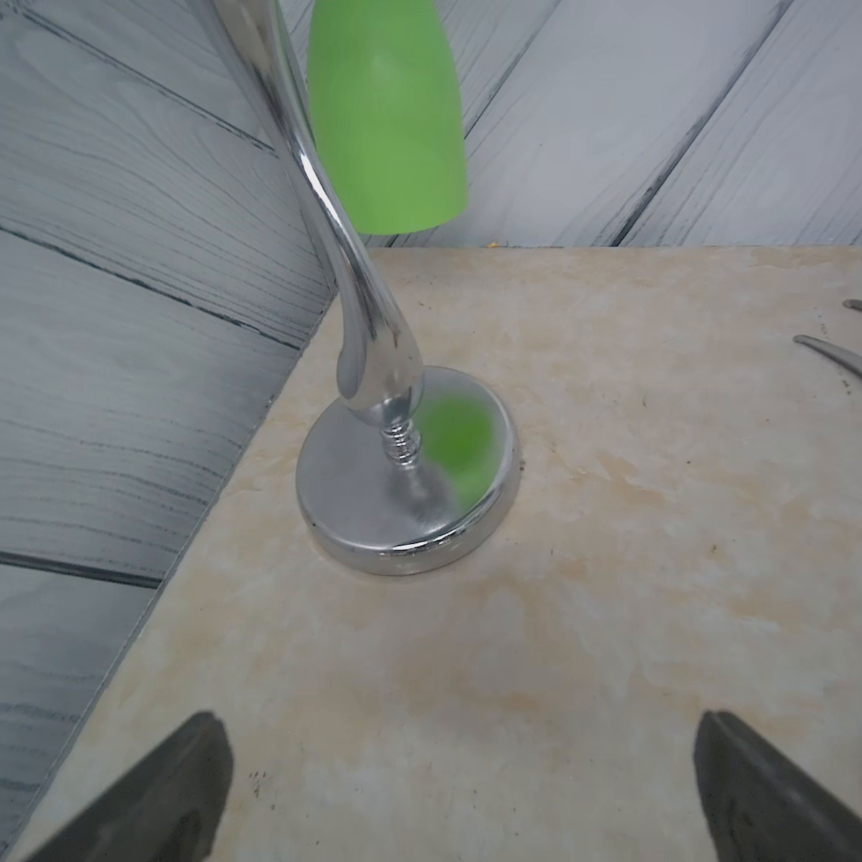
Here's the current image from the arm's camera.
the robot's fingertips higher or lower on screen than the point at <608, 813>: higher
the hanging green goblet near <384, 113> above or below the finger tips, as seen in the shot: above
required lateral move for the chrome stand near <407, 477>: left
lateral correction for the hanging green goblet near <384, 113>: left
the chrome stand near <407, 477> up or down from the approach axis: down
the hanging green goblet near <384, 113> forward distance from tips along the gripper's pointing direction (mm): 193
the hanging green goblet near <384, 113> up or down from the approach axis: up
